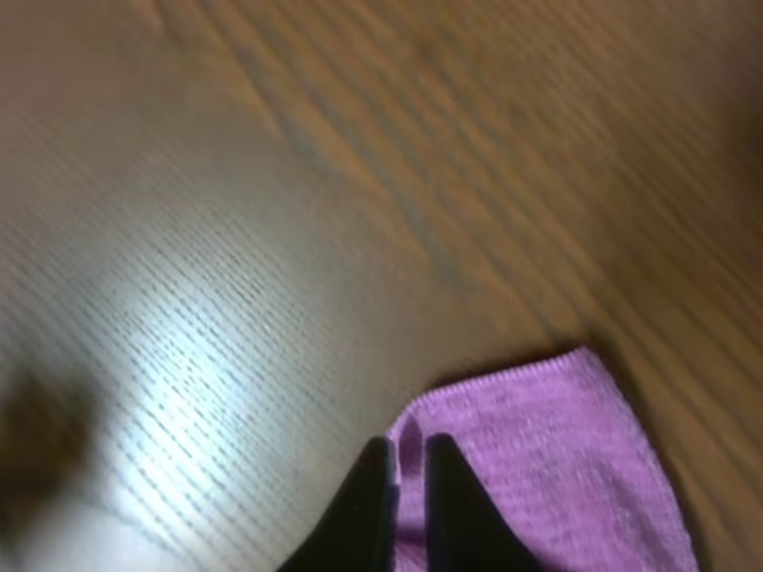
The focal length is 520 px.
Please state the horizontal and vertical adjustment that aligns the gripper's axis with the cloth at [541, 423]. 0.060 metres to the right, 0.080 metres down
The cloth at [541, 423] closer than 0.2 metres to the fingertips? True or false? true
